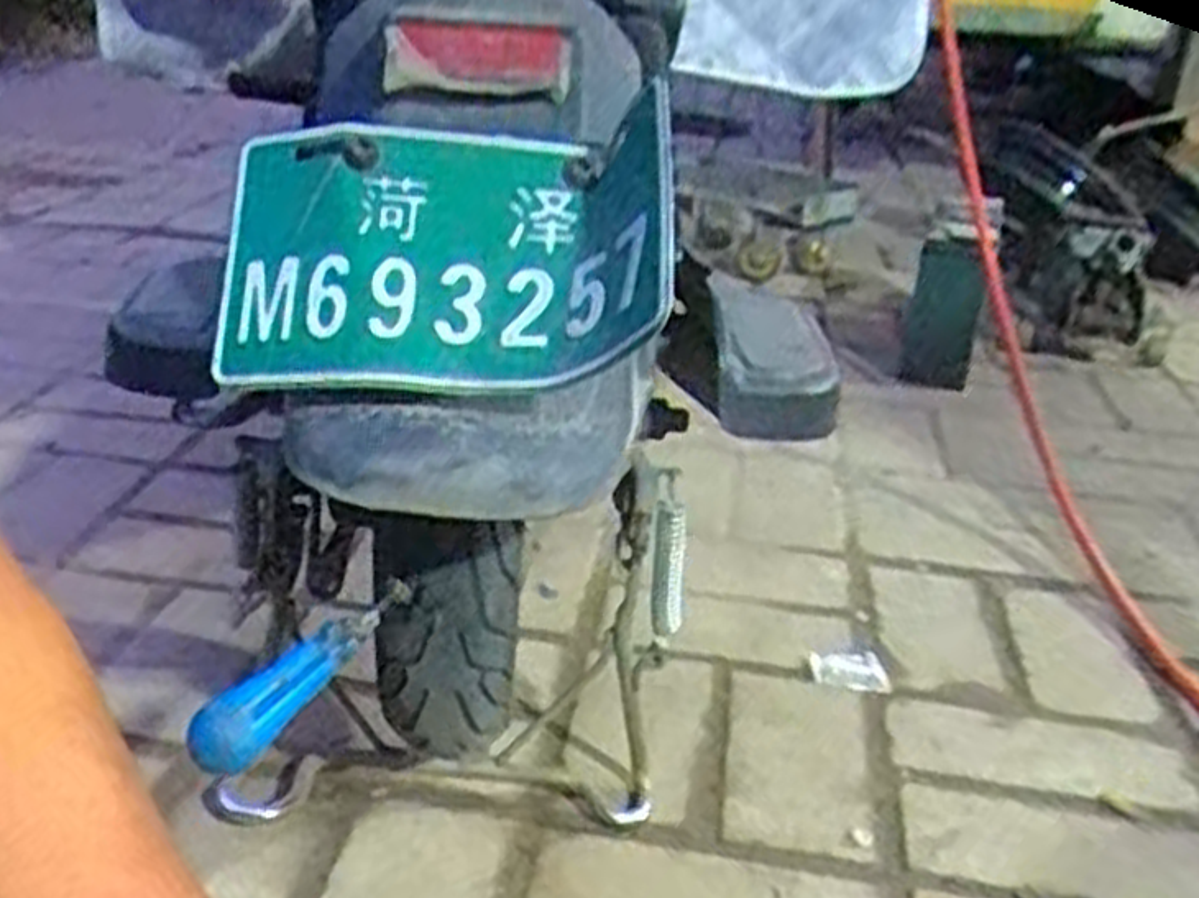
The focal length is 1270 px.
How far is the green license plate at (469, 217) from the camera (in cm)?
45.8
